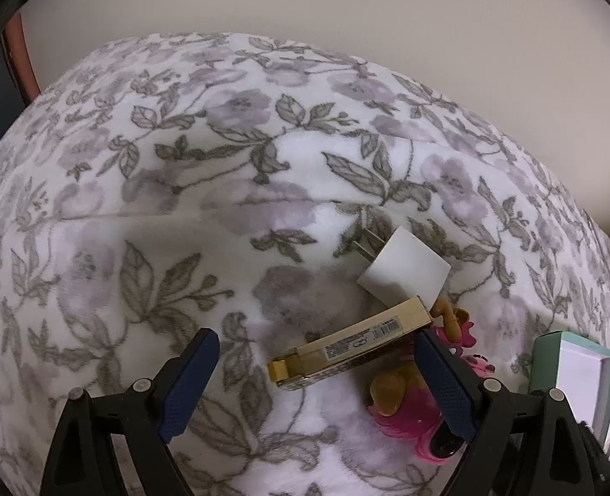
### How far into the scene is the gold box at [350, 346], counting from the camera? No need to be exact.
0.11 m

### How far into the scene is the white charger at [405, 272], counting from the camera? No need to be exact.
0.13 m

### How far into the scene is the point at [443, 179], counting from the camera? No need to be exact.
0.20 m

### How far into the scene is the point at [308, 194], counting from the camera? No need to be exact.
0.18 m

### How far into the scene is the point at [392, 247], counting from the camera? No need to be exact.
0.14 m

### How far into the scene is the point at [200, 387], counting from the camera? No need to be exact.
0.09 m

